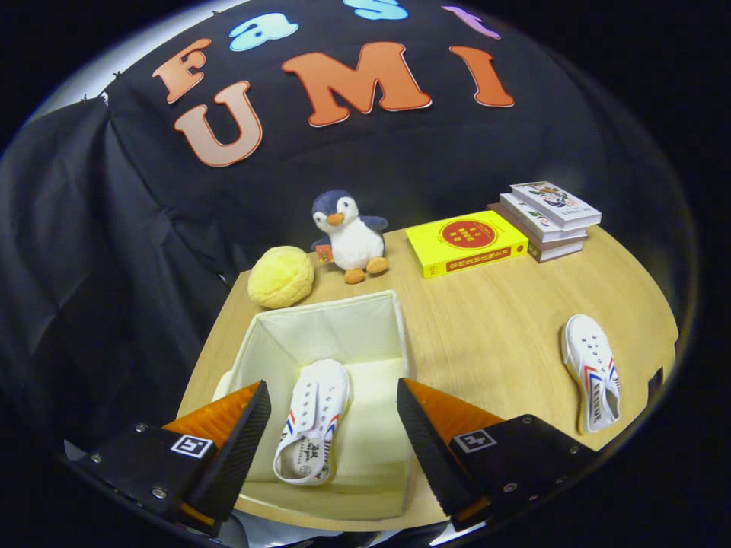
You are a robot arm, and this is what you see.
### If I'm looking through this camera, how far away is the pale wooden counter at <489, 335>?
It's roughly 36.5 cm from the lens.

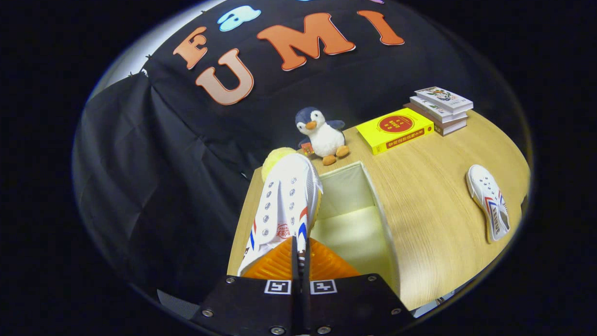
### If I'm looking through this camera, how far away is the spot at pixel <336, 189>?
It's roughly 30.8 cm from the lens.

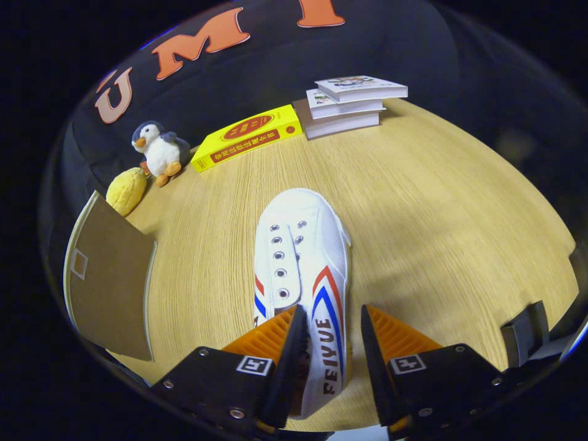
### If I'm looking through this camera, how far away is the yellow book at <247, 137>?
It's roughly 39.9 cm from the lens.

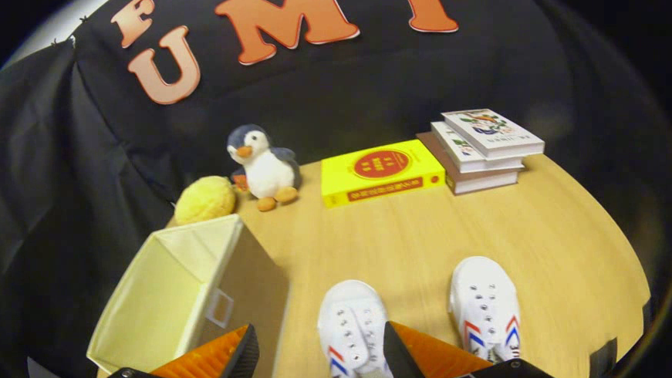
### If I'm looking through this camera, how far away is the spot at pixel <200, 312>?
It's roughly 16.8 cm from the lens.

